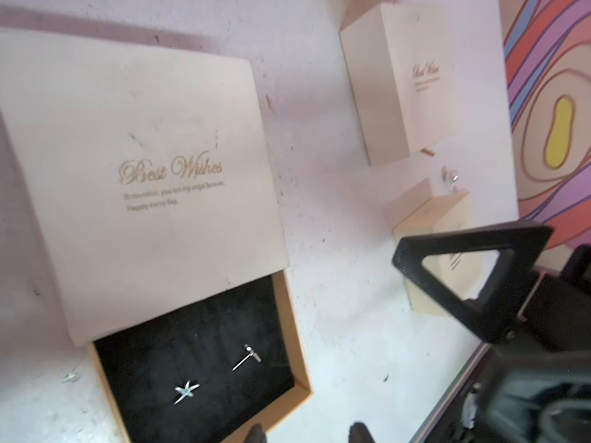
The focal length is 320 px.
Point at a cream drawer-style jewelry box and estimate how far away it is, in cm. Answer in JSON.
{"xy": [136, 128], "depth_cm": 11.4}
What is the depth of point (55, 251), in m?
0.099
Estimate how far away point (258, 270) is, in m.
0.149
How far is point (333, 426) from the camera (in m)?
0.233
